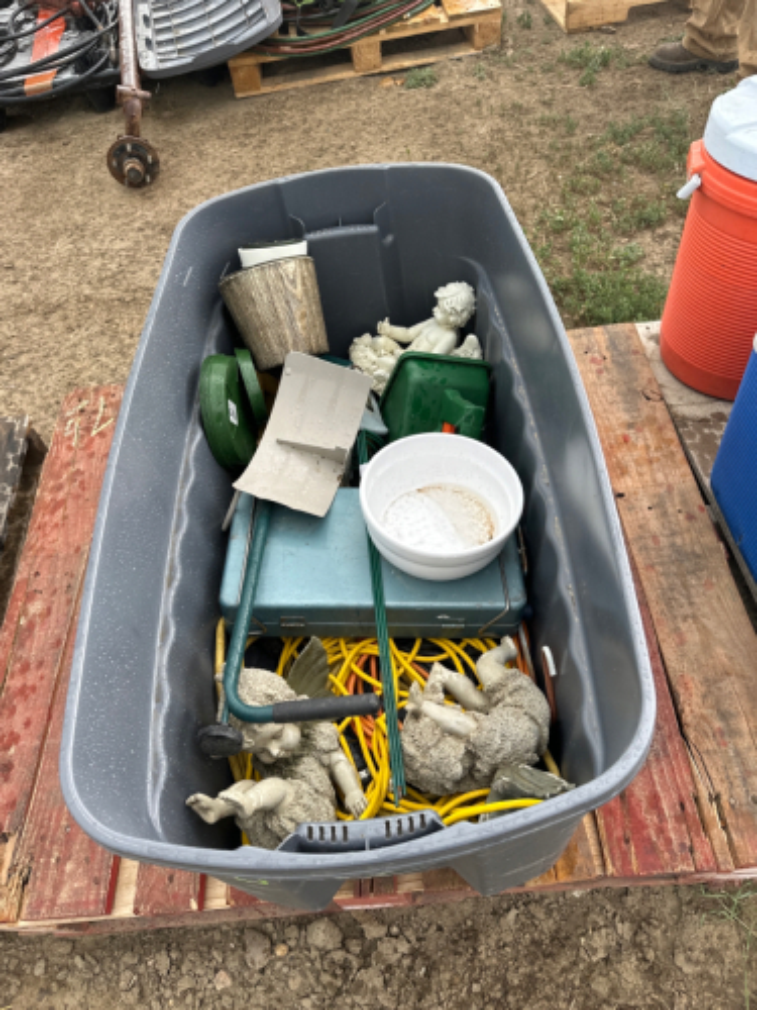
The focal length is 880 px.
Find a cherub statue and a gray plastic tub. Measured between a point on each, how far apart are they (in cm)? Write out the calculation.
Cherub statue: at (285, 760), depth ≈ 102.4 cm
Gray plastic tub: at (188, 540), depth ≈ 111.5 cm
Gap across the image ≈ 28.4 cm
Depth gap = 111.5 − 102.4 = 9.1 cm
Straight-line distance = √(gap across the image² + depth gap²) = √(28.4² + 9.1²) = 29.8 cm
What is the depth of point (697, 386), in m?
1.403
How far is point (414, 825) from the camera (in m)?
0.812
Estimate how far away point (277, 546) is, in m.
1.180
